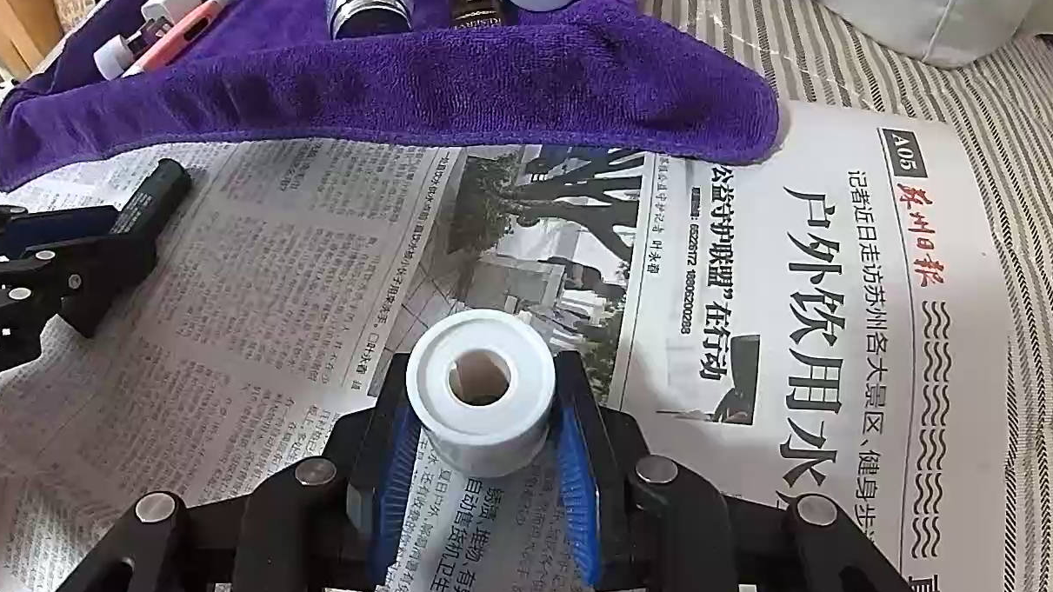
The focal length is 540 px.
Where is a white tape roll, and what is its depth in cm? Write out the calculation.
Position in the image: (478, 370)
Endpoints: (408, 393), (553, 393)
Span in the image = 553 − 408 = 145 px
True span ≈ 2.8 cm
Distance = focal length × true span / span in the image = 540 × 2.8 / 145 = 10.4 cm
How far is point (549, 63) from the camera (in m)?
0.15
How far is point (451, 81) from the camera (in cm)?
16.0
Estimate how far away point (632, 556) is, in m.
0.07
